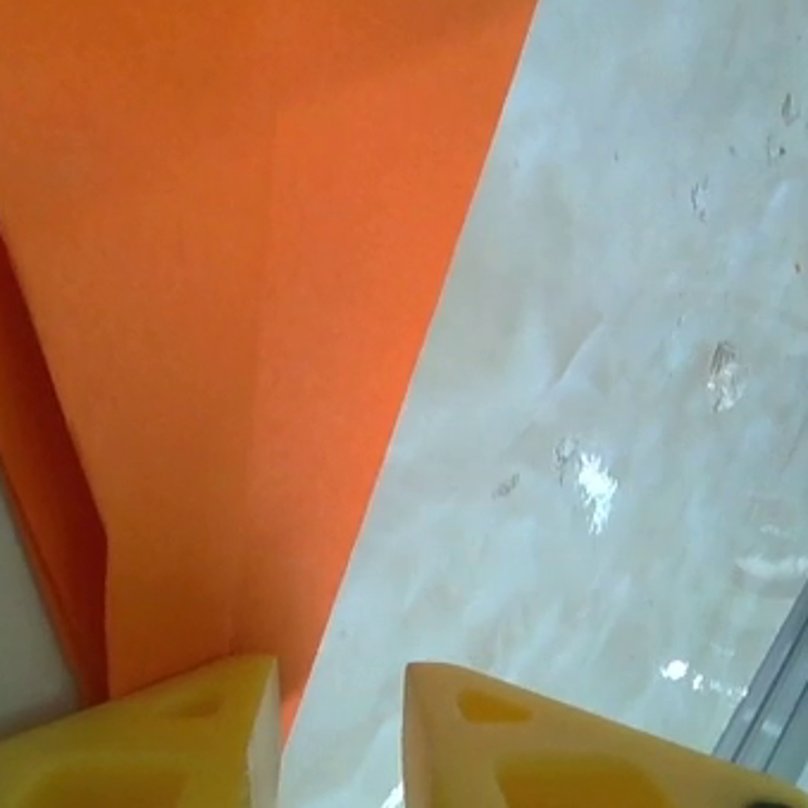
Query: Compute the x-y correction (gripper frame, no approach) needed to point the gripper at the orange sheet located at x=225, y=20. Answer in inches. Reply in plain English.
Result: The in-plane displacement from the gripper axis to the orange sheet located at x=225, y=20 amounts to 0.4 inches left and 2.5 inches up.
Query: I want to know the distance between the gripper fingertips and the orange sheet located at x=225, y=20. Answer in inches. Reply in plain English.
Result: From the end effector fingertips to the orange sheet located at x=225, y=20 it is 2.6 inches.
